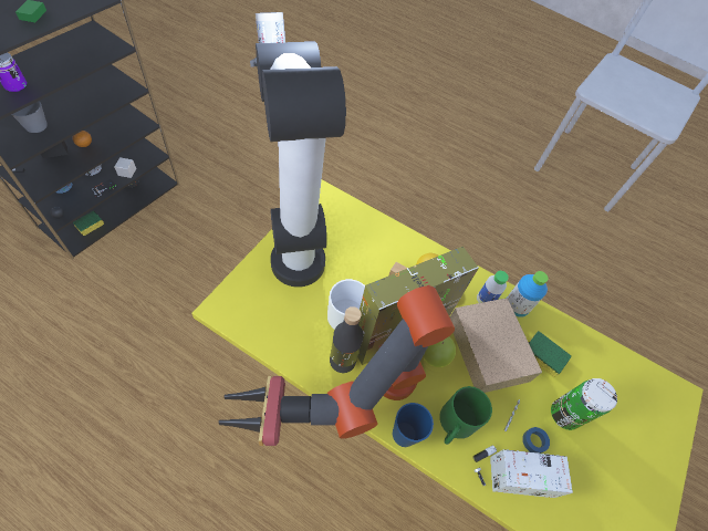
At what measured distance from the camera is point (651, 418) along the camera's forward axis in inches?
41.84

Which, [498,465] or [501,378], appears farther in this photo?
[501,378]

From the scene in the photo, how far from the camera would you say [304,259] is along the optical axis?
1.104 metres

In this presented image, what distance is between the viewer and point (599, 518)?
3.086 ft

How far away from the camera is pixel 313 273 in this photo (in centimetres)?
113.6

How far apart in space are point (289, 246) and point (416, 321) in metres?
0.385

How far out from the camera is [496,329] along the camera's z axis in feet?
3.515

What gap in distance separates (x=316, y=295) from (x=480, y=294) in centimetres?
39.9

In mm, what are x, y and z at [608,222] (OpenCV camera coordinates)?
(1203, -201, 2241)

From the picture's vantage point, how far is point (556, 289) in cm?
200.8

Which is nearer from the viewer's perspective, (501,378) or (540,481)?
(540,481)

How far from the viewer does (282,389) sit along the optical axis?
2.763 ft

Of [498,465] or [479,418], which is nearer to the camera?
[498,465]

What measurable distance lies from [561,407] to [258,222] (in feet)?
4.669

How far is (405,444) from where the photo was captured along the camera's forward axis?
935 mm

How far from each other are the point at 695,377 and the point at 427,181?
1.352 m

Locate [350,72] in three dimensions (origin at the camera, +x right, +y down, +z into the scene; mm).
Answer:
(-22, -1079, 2654)

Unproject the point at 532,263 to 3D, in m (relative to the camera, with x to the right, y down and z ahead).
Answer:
(0.778, -0.007, 2.067)

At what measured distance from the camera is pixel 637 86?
2062 mm

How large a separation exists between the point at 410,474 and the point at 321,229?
965 millimetres

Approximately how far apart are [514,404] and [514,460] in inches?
6.40
